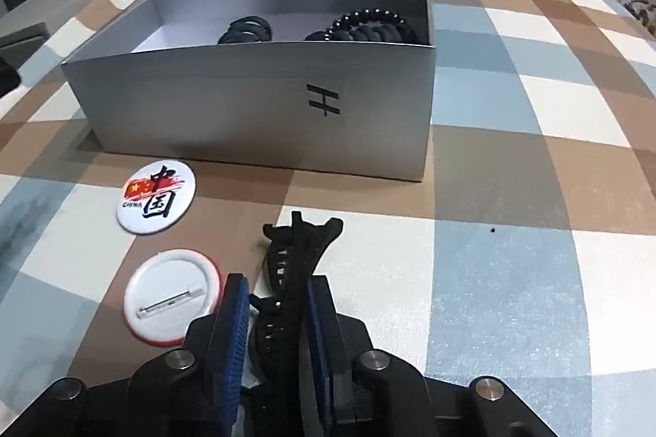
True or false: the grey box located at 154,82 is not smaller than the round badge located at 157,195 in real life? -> True.
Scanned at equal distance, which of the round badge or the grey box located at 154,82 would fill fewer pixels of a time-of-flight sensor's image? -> The round badge.
